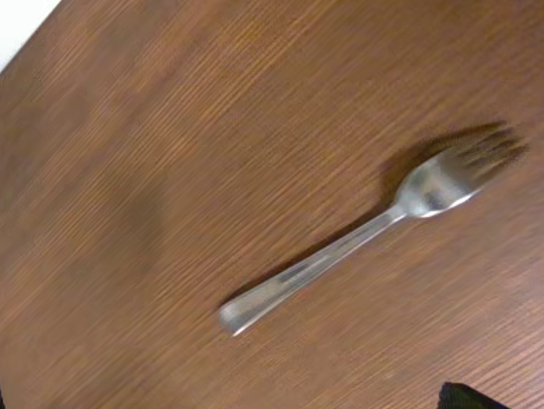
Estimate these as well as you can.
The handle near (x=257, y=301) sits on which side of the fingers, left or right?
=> Right, judging by the image.
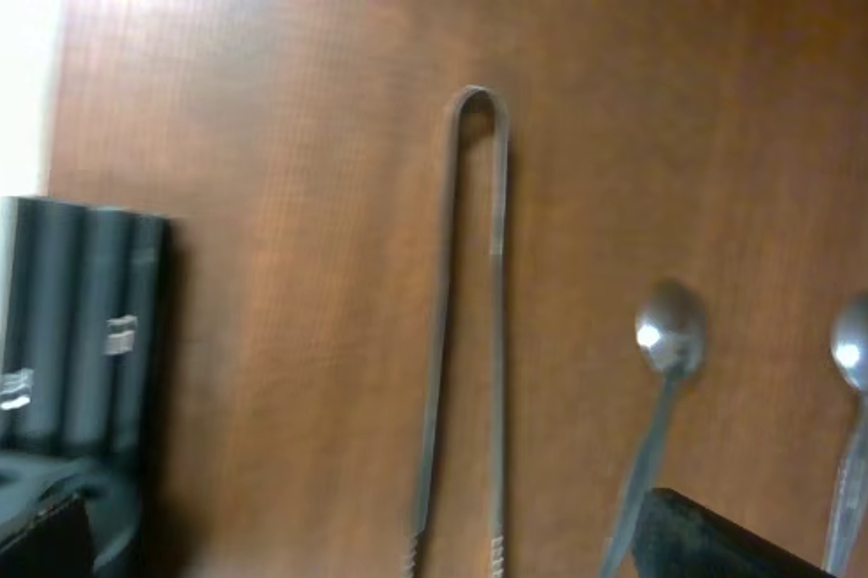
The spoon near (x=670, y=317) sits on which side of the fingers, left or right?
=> Right, judging by the image.
